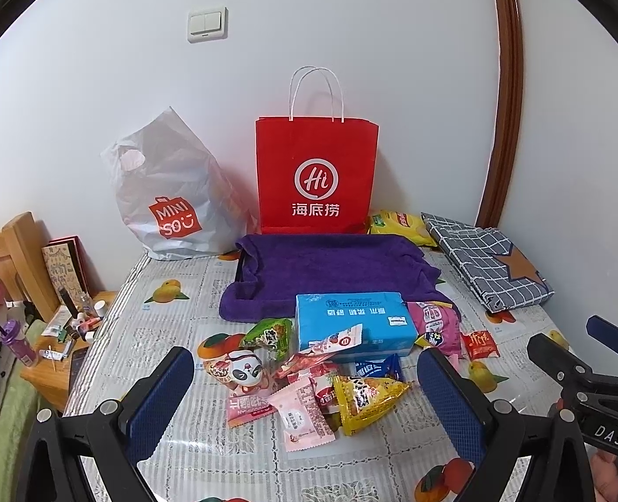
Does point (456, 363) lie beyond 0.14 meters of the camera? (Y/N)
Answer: Y.
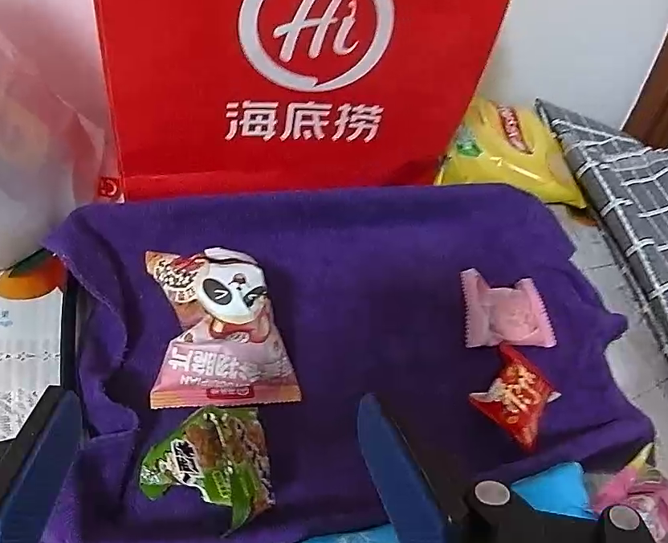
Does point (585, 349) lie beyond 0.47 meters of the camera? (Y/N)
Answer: N.
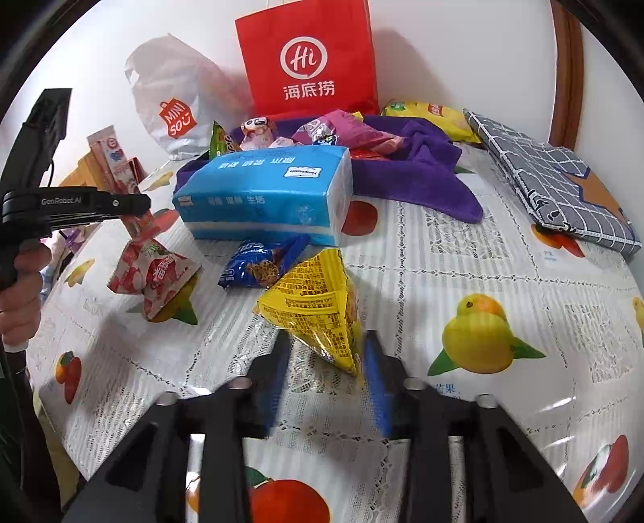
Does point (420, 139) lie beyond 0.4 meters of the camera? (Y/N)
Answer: N.
